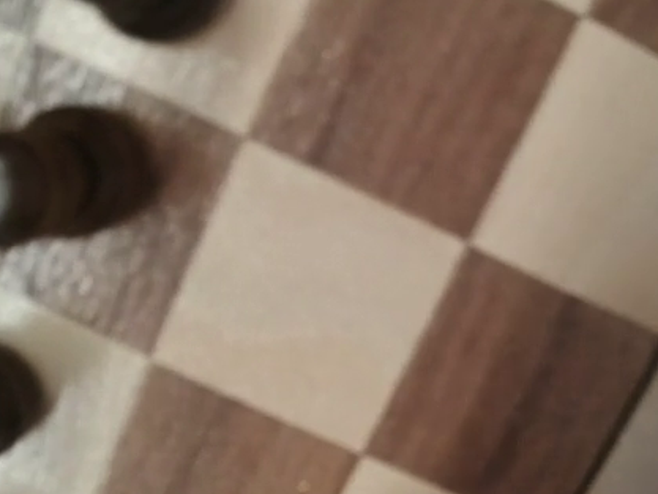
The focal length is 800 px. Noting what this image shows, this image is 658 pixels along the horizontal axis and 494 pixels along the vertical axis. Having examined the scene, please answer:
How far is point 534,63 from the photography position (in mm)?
92

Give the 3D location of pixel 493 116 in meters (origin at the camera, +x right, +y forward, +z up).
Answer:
(0.019, 0.094, 0.016)

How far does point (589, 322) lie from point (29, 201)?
0.067 m

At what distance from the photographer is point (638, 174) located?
0.094 meters

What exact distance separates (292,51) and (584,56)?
0.035m

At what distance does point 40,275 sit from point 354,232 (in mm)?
40

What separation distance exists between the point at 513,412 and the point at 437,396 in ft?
0.033

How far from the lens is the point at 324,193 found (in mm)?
96

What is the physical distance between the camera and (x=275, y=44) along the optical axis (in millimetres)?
93

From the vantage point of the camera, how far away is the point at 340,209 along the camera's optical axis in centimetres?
9.7

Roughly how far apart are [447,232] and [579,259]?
17mm

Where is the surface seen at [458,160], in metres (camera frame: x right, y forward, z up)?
(0.015, 0.095, 0.010)

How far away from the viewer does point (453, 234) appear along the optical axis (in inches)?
3.80

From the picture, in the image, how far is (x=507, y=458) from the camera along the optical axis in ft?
0.332

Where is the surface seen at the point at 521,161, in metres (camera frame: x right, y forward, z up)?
(0.023, 0.095, 0.010)

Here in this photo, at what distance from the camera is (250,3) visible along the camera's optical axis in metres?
0.093

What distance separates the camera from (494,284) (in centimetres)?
9.7
